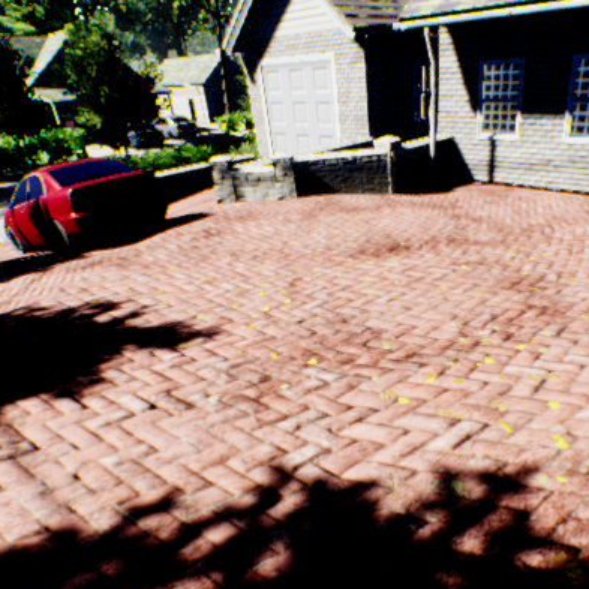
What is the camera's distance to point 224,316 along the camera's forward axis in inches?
226

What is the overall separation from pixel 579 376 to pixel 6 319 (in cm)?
653

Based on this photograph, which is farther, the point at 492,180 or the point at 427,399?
the point at 492,180

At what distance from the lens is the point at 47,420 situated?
435 centimetres

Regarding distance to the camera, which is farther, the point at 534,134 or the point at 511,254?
the point at 534,134

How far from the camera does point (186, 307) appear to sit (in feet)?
20.0

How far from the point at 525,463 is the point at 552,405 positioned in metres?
0.76

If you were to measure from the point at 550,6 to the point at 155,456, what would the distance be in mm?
8922

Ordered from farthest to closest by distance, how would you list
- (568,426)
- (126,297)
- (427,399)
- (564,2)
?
(564,2)
(126,297)
(427,399)
(568,426)

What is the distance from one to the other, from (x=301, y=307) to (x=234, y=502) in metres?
2.82

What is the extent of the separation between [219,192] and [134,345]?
19.9ft

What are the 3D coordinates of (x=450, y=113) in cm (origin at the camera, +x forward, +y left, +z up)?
(1129, -375, 430)

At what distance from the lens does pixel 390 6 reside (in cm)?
1340

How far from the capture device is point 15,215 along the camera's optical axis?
36.2 feet

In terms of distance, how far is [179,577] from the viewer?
9.01 ft

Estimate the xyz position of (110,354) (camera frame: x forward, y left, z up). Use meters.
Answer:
(5.28, 1.89, -0.64)

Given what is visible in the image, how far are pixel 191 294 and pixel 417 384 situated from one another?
3.48 meters

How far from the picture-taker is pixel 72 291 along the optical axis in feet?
23.3

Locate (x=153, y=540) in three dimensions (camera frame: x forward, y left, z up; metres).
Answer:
(3.01, 0.85, -1.52)

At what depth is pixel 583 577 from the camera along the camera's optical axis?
2346 mm

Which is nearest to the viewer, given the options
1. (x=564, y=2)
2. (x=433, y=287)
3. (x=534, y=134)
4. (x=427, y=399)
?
(x=427, y=399)

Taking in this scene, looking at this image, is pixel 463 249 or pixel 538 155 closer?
pixel 463 249

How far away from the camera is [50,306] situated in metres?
6.69
